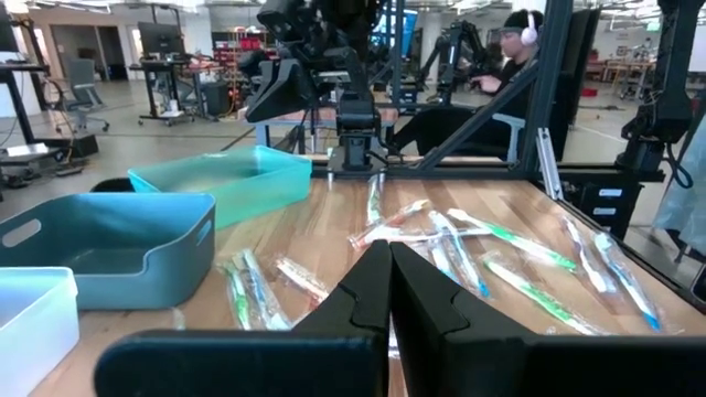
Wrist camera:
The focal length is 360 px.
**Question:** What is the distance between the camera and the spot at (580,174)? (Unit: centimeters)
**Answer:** 74.6 cm

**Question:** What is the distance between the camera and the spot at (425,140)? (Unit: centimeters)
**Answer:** 184.0 cm

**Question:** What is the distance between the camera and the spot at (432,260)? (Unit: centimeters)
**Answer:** 45.1 cm

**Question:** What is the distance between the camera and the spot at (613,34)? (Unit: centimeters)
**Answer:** 396.7 cm

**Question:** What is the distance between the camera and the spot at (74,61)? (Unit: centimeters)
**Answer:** 423.0 cm

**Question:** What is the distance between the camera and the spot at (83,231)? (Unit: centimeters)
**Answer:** 45.5 cm

